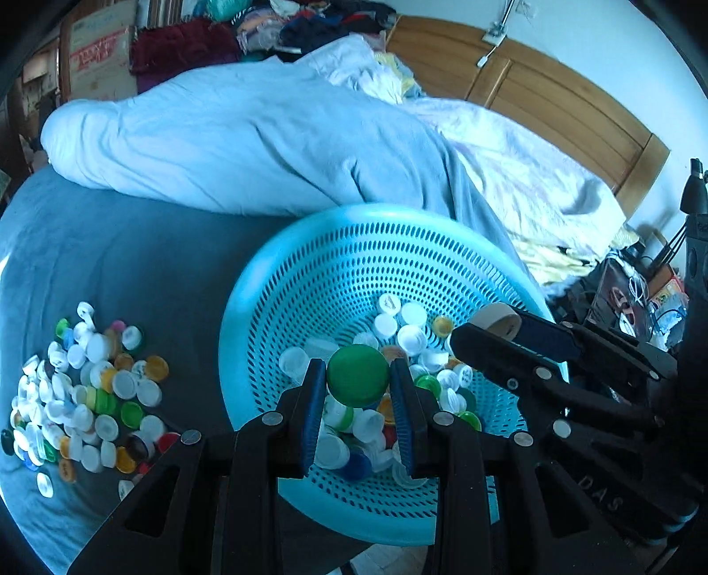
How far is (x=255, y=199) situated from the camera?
419 mm

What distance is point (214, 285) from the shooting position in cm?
34.8

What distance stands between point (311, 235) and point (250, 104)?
0.69 m

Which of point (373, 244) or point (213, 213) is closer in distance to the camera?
point (373, 244)

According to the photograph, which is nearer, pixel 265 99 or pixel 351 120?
pixel 351 120

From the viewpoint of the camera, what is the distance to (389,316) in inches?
13.87

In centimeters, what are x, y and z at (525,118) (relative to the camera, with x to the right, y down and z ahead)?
(65.4, -69.3, 71.0)

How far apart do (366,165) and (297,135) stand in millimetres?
176

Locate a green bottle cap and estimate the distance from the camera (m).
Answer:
(357, 375), 0.117 m

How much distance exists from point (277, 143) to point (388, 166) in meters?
0.22

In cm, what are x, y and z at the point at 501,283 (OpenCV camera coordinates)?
(19.2, -2.1, 32.0)

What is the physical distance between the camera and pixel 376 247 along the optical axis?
34.6cm

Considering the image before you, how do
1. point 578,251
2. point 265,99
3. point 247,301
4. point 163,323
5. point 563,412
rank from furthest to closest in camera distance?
point 265,99, point 578,251, point 163,323, point 247,301, point 563,412

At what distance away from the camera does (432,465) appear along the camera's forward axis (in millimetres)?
65

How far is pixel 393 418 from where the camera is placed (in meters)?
0.26

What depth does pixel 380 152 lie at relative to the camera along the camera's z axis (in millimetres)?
443

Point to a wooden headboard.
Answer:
(552,102)

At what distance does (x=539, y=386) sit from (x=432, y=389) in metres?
0.22

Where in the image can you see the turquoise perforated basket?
(354, 247)

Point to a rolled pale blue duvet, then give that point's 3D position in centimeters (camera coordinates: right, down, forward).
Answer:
(230,146), at (-25.7, -31.8, 45.8)

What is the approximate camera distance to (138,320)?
28.3cm
